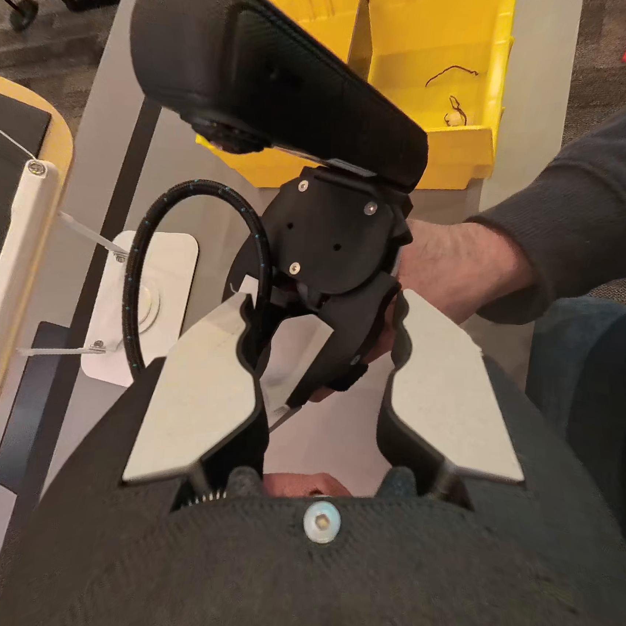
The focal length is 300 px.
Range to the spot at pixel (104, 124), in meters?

0.55

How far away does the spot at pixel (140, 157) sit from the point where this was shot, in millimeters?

501

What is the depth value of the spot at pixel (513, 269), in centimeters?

16

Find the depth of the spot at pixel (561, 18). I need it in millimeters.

318

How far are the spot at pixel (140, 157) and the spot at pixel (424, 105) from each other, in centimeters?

44

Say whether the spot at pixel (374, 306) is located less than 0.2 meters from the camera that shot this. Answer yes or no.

yes

